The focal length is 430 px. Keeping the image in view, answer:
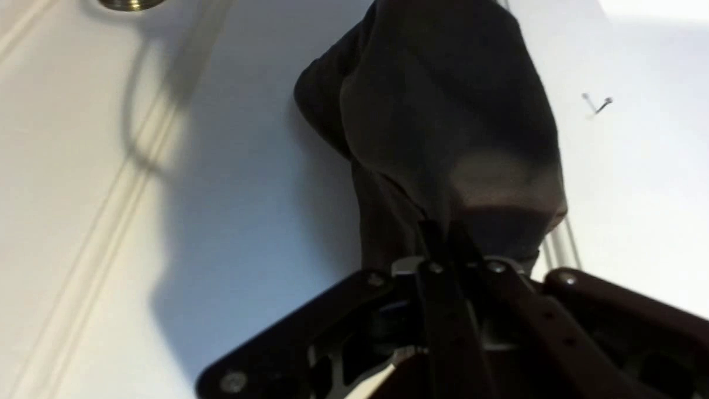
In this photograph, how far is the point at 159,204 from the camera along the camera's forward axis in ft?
0.94

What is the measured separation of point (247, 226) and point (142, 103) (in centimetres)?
13.9

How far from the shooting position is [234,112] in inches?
13.28

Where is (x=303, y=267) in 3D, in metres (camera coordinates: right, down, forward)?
(-0.032, 0.042, 0.267)

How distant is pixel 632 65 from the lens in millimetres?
389

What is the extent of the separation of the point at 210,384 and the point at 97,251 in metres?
0.22

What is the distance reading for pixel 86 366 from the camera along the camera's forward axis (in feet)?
0.76

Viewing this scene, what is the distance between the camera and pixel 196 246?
0.27 metres

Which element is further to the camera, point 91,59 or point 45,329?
point 91,59

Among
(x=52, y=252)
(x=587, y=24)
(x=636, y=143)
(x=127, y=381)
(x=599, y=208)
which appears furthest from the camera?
(x=587, y=24)

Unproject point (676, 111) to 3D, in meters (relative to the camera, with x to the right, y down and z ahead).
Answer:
(0.278, -0.076, 0.365)

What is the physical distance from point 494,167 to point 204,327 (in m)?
0.18

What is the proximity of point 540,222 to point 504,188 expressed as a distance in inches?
0.76

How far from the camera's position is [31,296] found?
0.804 ft

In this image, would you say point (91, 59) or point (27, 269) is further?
point (91, 59)

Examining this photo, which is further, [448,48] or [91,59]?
[91,59]

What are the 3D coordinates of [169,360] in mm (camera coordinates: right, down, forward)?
(-101, 88, 235)

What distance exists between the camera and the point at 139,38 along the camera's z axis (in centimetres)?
36.7

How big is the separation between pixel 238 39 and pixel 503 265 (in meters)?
0.35

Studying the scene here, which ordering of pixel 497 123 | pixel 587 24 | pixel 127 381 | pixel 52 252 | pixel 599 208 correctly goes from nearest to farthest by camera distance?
pixel 497 123, pixel 127 381, pixel 52 252, pixel 599 208, pixel 587 24

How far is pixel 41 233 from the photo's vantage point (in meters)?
0.27

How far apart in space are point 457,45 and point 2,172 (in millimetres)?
302

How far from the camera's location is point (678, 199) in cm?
31.4
